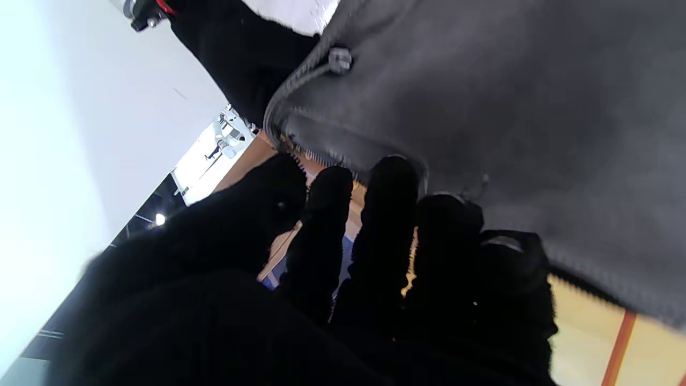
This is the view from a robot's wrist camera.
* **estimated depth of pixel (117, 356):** 47 mm.
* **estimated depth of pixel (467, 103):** 157 mm.
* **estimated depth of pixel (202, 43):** 187 mm.
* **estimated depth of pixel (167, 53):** 924 mm.
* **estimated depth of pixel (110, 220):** 1097 mm.
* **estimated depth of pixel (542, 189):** 139 mm.
